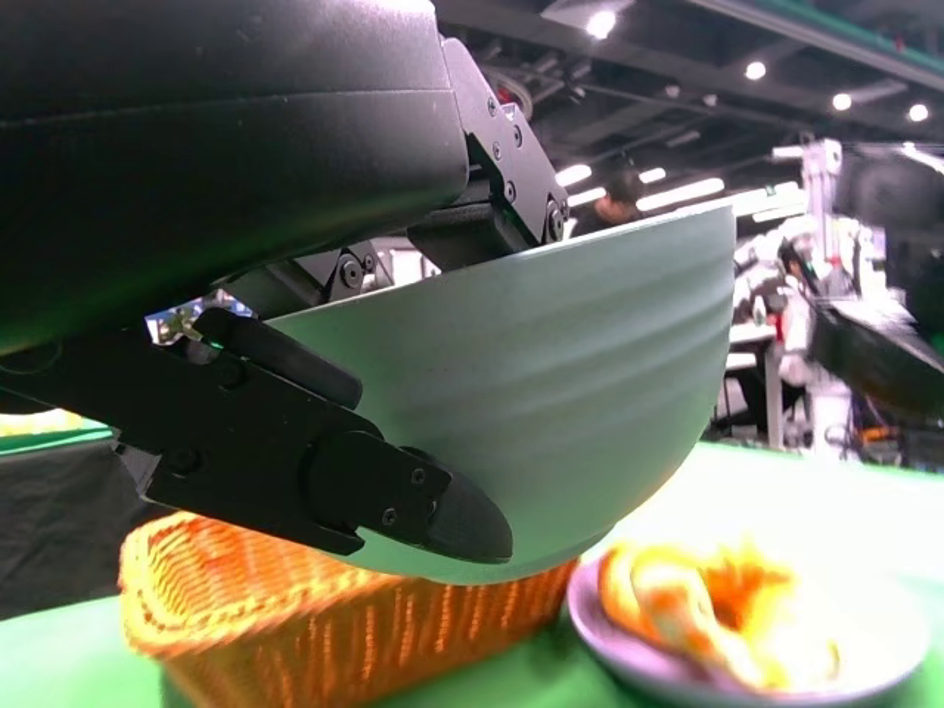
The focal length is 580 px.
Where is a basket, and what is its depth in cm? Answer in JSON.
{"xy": [297, 621], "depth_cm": 27.0}
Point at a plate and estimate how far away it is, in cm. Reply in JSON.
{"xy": [870, 667], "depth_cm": 27.5}
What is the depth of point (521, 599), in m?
0.368
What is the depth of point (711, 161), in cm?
596.5
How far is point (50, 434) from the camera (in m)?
0.805
